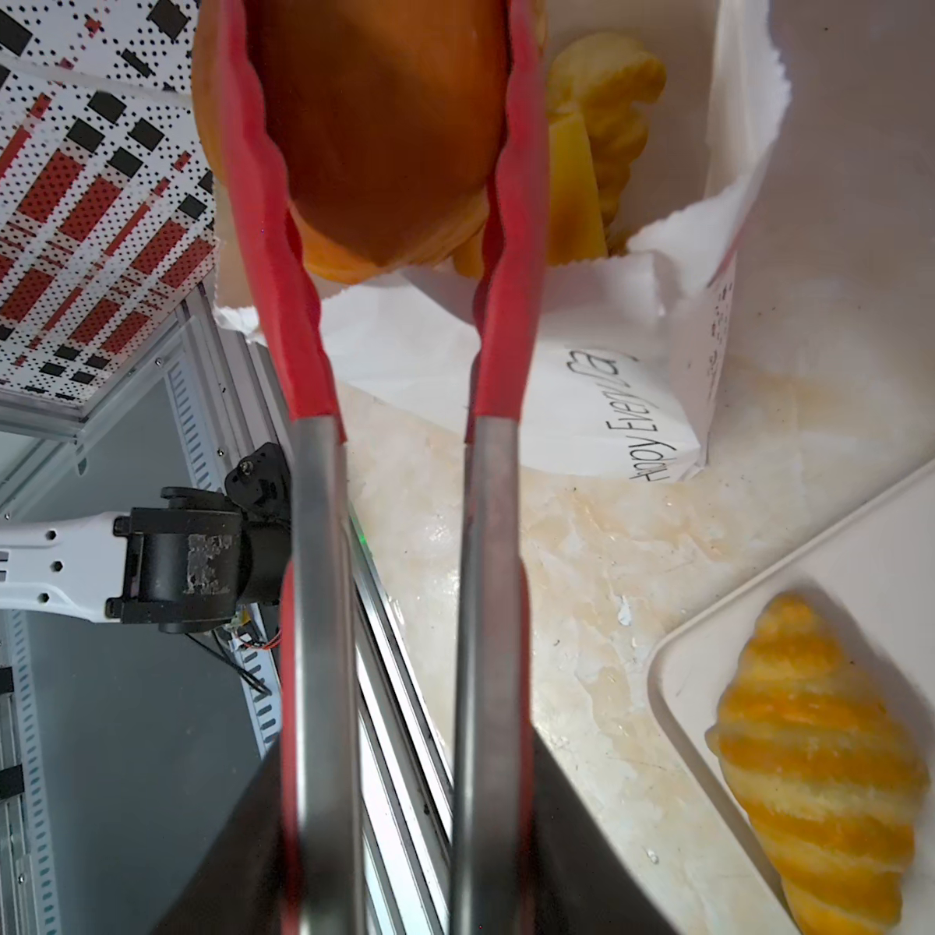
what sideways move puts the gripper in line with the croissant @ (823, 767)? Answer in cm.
Roughly 18.4cm right.
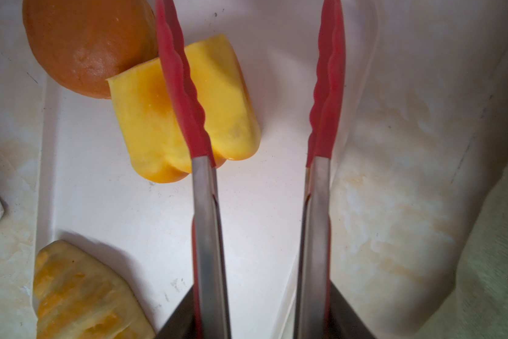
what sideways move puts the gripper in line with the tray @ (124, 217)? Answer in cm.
Roughly 14.1cm left.
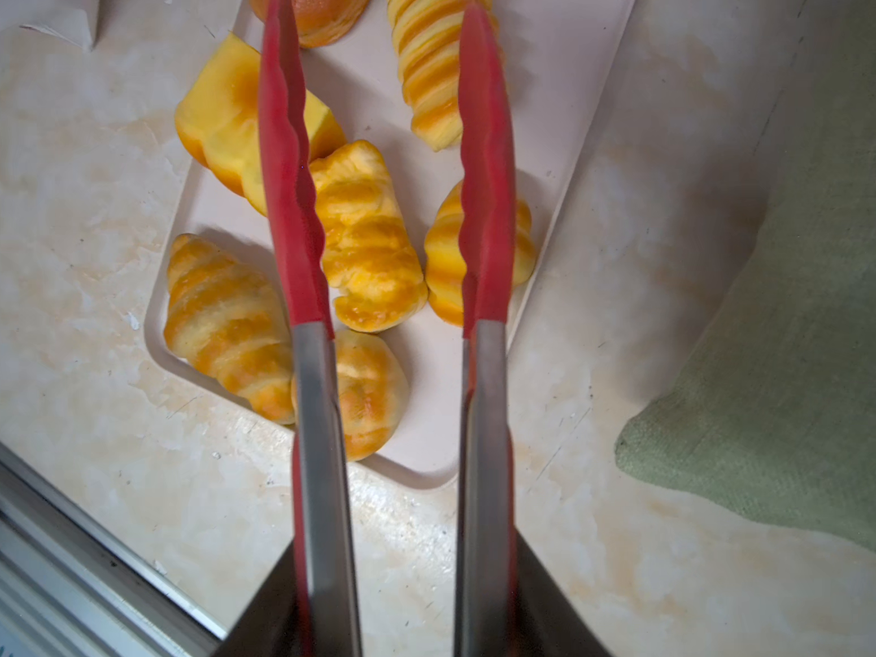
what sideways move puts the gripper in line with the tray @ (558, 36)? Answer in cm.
Roughly 10.4cm right.
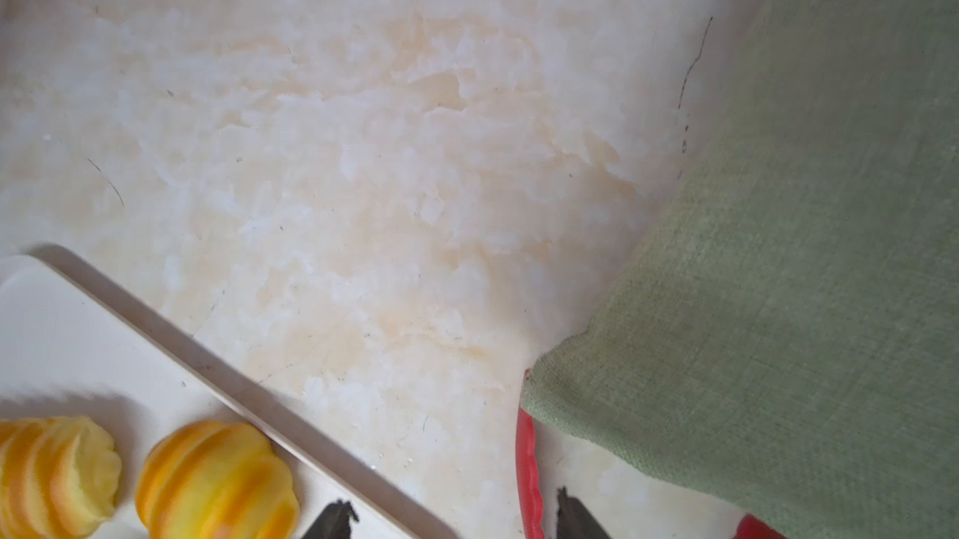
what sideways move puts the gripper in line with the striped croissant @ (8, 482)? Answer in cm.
Roughly 23.5cm left.
